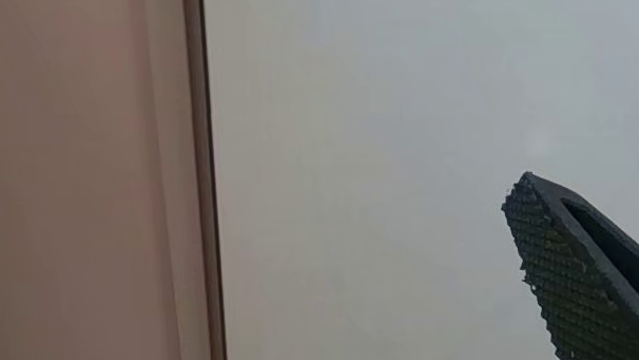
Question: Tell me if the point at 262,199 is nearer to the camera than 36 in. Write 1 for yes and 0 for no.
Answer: 1

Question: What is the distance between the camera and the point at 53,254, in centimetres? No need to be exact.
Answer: Roughly 70 cm from the viewpoint.

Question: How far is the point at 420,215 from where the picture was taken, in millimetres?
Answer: 692 mm or so.

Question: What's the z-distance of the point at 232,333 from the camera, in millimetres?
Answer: It's roughly 729 mm from the lens.

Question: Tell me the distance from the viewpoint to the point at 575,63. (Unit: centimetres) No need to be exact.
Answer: I'd estimate 65 cm.

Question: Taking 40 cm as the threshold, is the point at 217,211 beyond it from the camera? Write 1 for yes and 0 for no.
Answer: 1

